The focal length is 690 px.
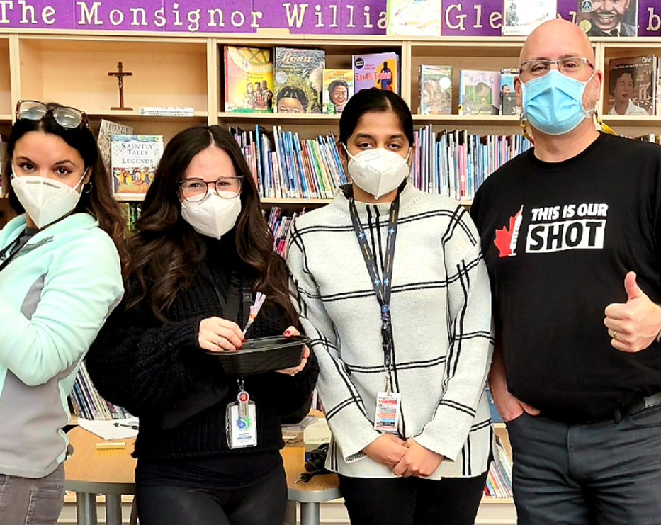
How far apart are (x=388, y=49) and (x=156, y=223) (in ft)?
7.10

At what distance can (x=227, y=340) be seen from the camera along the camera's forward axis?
56.4 inches

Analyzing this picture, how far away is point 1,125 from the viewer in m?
3.47

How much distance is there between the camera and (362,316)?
175 centimetres

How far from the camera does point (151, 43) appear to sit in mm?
3342

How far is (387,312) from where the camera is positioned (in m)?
1.75

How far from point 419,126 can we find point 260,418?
2.32m

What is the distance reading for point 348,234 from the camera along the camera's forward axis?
1834 millimetres

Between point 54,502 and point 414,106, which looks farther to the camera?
point 414,106

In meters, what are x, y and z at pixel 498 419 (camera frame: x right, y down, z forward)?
(0.83, 0.78, 3.48)

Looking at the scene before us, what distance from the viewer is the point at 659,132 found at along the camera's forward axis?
12.1 feet

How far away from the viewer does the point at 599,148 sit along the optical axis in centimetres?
169

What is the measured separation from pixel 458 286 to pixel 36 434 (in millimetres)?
1037

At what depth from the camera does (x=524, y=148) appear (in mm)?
3454

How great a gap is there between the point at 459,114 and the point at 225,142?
2.00 meters

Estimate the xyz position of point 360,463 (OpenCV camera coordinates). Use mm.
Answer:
(75, 492, 1715)

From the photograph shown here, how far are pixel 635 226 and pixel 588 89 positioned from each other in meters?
0.36

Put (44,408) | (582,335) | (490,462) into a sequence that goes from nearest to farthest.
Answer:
(44,408), (582,335), (490,462)

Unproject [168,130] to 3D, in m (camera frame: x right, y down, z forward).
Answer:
(-0.85, -0.69, 3.62)

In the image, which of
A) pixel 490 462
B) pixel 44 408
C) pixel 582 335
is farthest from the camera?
pixel 490 462

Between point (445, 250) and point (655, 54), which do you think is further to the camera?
point (655, 54)

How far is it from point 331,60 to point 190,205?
219 centimetres

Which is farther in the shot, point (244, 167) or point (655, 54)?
point (655, 54)
